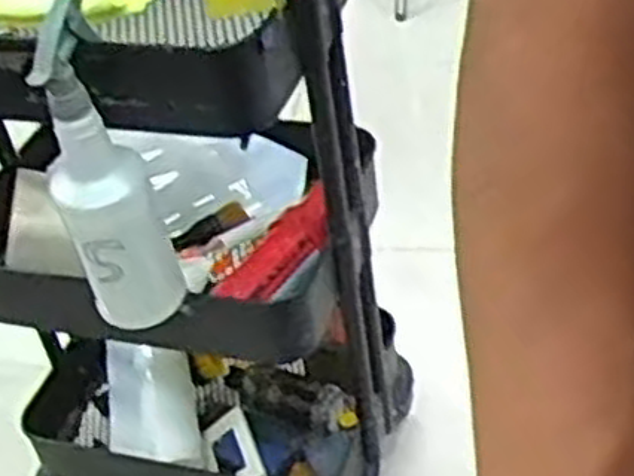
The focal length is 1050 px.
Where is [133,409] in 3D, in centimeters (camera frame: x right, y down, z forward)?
(-22.4, 21.0, 129.6)

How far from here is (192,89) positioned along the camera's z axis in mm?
852

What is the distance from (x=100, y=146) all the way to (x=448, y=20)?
66.34 inches

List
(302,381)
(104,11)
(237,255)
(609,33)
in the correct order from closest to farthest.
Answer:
(609,33)
(104,11)
(237,255)
(302,381)

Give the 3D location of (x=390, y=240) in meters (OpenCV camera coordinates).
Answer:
(0.121, 0.004, 1.719)

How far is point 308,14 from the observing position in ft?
2.851

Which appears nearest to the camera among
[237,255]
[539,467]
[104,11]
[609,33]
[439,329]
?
[539,467]

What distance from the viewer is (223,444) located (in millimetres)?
1273

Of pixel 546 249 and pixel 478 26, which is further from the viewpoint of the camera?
pixel 478 26

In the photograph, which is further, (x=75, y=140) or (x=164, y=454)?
(x=164, y=454)

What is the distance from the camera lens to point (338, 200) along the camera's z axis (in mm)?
1055

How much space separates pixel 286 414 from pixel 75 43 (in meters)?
0.646

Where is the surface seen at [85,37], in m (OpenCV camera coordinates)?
(-0.180, -0.156, 0.829)

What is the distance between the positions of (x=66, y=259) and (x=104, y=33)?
0.768ft

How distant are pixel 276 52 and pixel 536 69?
1.846 feet

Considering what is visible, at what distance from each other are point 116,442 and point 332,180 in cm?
45.9

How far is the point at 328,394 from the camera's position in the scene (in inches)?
51.86

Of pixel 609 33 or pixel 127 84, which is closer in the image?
pixel 609 33

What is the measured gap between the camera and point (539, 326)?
11.41 inches

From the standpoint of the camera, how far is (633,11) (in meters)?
0.309

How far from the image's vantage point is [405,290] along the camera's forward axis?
1.798m

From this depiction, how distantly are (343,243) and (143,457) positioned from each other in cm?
37.6

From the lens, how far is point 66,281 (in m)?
1.077
